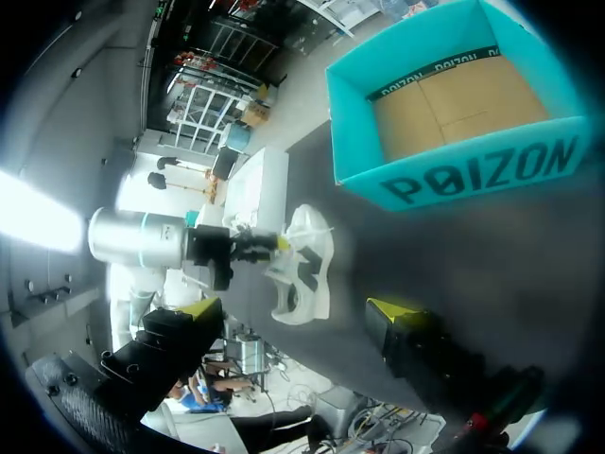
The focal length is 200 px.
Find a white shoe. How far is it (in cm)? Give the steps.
Pixel: (297, 270)
Opposite edges: (295, 325), (303, 205)
Apparent size = sqrt((303 - 295)^2 + (325 - 205)^2) = 120 px
True size ≈ 27.8 cm
Depth = focal length * true size / apparent size = 200 * 27.8 / 120 = 46.3 cm
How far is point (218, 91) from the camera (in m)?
2.476
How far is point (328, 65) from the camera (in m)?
1.874
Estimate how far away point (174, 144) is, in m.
4.052
